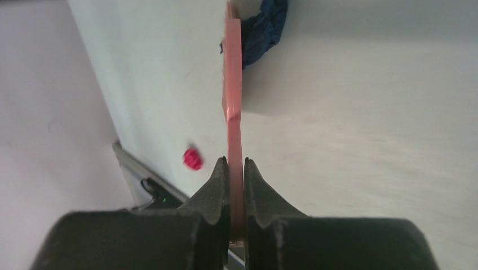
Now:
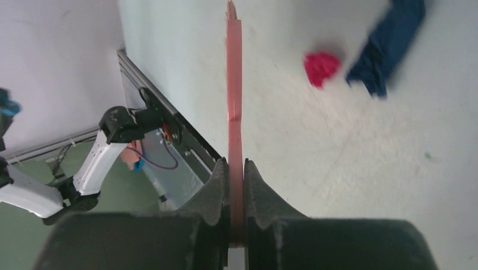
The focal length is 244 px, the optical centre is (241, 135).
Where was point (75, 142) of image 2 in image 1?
hidden
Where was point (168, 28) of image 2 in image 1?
[159, 111]
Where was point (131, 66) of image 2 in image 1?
[129, 158]
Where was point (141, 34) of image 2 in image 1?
[133, 123]
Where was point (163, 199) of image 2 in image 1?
out of view
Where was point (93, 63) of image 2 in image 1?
[89, 165]
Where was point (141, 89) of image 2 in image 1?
[144, 181]
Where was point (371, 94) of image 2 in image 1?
out of view
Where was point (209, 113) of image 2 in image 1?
hidden
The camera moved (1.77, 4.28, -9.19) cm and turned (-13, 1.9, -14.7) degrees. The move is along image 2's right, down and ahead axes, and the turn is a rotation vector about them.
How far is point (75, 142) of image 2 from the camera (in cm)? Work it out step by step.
Same point in image 1: hidden, so can't triangulate
Depth by eye ≈ 87.0 cm
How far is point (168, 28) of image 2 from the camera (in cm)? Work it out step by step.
Same point in image 1: (159, 111)
Lens distortion: small
With the camera's turn undone = (159, 111) rotated by (13, -1.9, 14.7) degrees = (162, 30)
Parallax in x = 162 - 168 = -6 px, too small to triangulate
Depth by eye ≈ 48.1 cm
